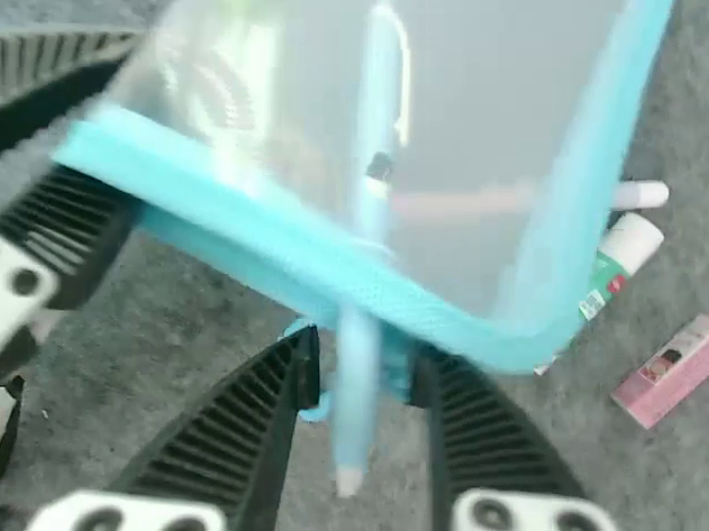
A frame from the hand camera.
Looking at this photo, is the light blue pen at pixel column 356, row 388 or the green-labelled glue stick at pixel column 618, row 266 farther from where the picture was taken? The green-labelled glue stick.
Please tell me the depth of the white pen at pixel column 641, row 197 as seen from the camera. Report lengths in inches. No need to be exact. 9 in.
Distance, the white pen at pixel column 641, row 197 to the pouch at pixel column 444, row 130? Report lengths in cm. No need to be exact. 10 cm.
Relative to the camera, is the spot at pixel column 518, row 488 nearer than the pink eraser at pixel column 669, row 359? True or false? True.
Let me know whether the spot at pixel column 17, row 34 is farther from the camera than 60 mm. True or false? True.
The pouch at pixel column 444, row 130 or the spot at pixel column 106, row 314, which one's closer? The spot at pixel column 106, row 314.
